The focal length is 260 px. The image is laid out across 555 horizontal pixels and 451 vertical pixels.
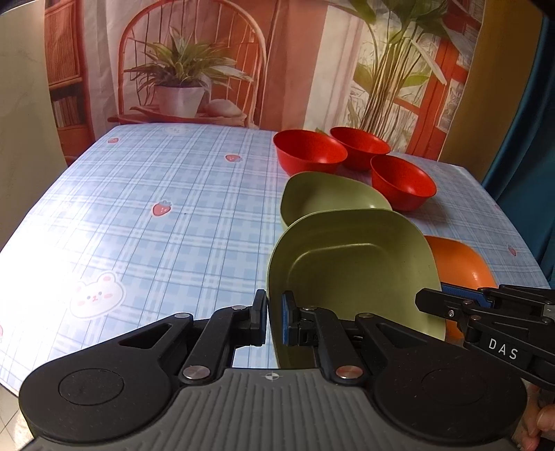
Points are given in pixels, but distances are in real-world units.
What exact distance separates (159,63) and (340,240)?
0.647 meters

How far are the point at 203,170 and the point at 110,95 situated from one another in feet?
1.701

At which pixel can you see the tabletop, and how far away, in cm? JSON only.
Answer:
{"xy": [156, 194], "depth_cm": 33.9}

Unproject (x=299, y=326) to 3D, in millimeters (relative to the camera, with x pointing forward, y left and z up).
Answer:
(105, -11, -39)

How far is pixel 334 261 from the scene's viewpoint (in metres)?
0.190

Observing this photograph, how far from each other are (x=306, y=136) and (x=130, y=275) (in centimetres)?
35.0

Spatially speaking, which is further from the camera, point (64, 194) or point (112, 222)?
point (64, 194)

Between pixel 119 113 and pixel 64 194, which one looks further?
pixel 119 113

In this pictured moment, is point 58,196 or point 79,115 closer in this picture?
point 58,196

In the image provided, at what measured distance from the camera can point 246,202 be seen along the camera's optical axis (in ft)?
1.144

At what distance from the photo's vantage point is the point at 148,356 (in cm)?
6.2

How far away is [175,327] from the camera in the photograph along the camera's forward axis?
0.268 feet

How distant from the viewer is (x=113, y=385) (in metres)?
0.047

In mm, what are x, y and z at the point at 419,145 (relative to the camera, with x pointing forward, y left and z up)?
(600, -400, 242)

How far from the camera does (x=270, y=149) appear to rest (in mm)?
468

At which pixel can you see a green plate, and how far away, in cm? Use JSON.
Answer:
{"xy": [350, 274], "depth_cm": 19.0}

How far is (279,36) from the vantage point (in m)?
0.468

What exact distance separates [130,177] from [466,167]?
0.905m

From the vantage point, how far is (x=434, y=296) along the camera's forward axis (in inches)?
6.50
